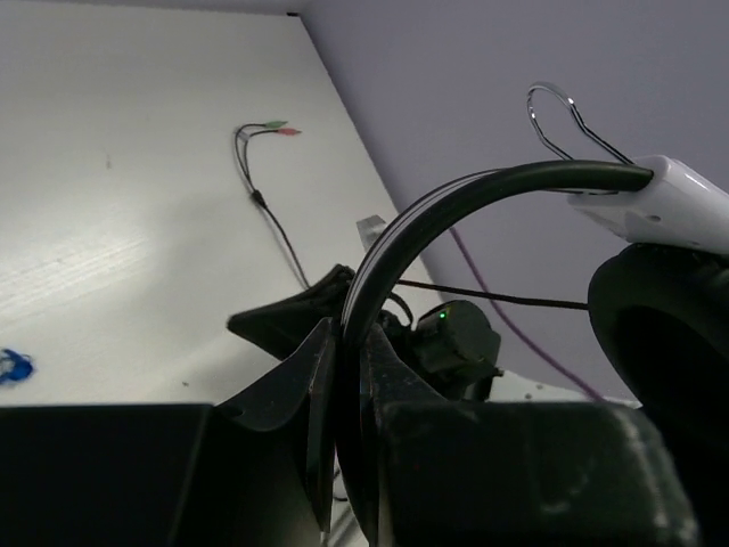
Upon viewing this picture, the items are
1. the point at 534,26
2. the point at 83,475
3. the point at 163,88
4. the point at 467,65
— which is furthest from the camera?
the point at 467,65

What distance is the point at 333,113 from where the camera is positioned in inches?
31.18

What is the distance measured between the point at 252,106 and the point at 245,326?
1.299 feet

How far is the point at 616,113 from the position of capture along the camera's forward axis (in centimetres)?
61.2

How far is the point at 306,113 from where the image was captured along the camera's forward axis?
29.20 inches

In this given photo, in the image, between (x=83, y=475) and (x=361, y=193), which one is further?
(x=361, y=193)

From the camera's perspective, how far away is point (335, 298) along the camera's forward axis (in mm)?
408

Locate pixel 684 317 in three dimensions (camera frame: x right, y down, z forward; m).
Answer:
(0.101, 0.012, 0.141)

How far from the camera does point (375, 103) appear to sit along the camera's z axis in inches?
31.80

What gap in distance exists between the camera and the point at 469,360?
0.394 m

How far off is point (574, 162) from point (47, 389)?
456 mm

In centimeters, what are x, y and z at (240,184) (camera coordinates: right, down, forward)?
(-17.3, -13.1, 60.7)

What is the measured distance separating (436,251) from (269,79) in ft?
1.385

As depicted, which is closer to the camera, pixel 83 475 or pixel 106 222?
pixel 83 475

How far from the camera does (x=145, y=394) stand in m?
0.450

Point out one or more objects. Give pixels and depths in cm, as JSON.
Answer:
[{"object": "headphones", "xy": [535, 173], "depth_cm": 12.4}, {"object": "blue earbuds", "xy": [9, 367], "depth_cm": 37.7}]

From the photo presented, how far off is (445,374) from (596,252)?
41.7cm

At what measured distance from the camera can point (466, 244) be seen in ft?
2.694
